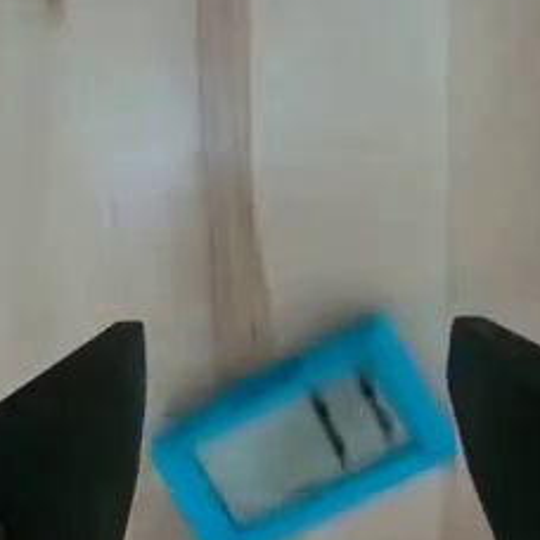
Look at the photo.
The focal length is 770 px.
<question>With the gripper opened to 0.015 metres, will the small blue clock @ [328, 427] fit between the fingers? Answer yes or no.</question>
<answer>No.</answer>
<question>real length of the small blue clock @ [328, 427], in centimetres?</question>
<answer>close to 6.4 centimetres</answer>
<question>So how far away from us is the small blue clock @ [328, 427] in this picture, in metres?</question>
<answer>Roughly 0.178 metres.</answer>
